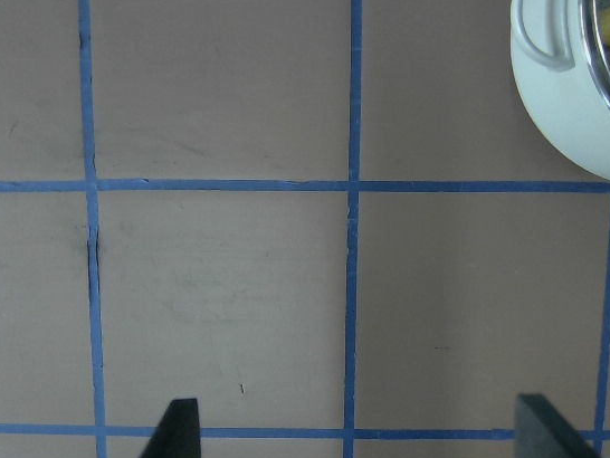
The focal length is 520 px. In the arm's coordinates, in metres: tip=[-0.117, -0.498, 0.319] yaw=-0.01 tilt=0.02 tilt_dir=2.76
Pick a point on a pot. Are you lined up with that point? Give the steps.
Pot: pixel (578, 121)
Spot straight below the gripper: (332, 251)
Gap right in the image ≈ 0.176 m
Gap up in the image ≈ 0.108 m
Image right, in the arm's axes = (cos(yaw), sin(yaw)) = (cos(-0.01), sin(-0.01)) = (1.000, -0.010)
Image up, in the arm's axes = (-sin(yaw), cos(yaw)) = (0.010, 1.000)
Move = gap right × image right + gap up × image up = 0.176 × (1.000, -0.010) + 0.108 × (0.010, 1.000) = (0.177, 0.106) m
New position = tip + move = (-0.117, -0.498) + (0.177, 0.106) = (0.060, -0.392) m
Length of the move = √(0.177² + 0.106²) = 0.206 m
Lined up (within 0.02 m)? 0.206 ≥ 0.02, so no
